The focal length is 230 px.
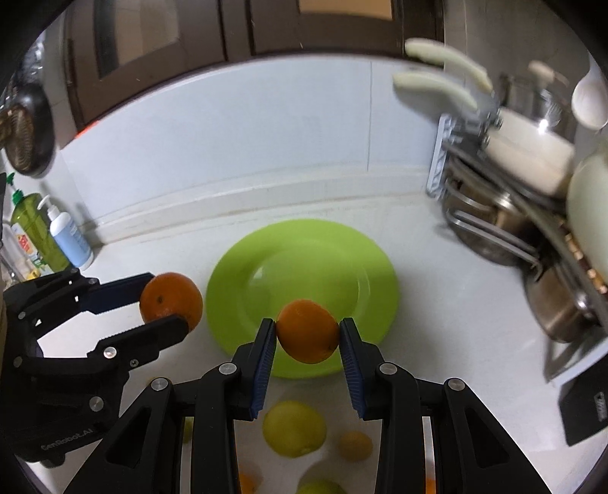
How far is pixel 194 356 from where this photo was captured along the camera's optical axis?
0.735ft

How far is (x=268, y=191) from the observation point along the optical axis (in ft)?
1.261

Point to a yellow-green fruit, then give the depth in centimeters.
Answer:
(294, 433), 13.6 centimeters

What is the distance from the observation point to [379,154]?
0.368m

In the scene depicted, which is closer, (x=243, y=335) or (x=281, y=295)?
(x=243, y=335)

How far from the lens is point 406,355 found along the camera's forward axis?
0.212 metres

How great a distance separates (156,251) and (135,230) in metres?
0.111

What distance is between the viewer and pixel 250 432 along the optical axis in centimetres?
16.9

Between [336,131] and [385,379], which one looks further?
[336,131]

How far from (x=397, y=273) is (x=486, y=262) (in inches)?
6.35

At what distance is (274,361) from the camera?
8.09 inches

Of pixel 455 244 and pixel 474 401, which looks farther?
pixel 455 244

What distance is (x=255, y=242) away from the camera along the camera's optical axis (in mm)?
320

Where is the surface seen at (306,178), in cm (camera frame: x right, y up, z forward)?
(-0.1, 14.1, 38.1)

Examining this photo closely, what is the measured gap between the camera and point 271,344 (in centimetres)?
10.7

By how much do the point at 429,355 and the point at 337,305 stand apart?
0.383 feet

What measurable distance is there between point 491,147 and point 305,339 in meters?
0.343

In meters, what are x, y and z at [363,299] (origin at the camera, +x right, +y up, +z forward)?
(0.062, -0.043, 0.253)
